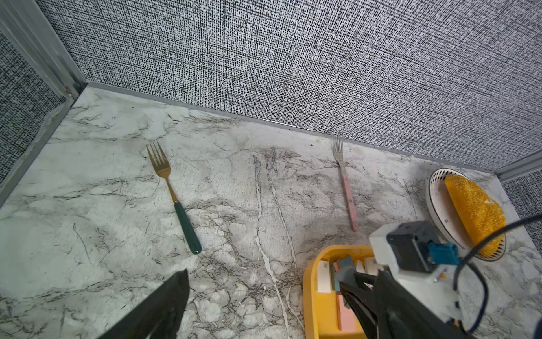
Along the approach axis only, how far from the fingertips to the pink-handled fork at [337, 144]?
37.1cm.
How far left or right should I steer the arm to line up with the green-handled fork at [159, 159]?
20.3cm to the left.
How far away from the viewer does the green-handled fork at [159, 159] sit?
32.6cm.
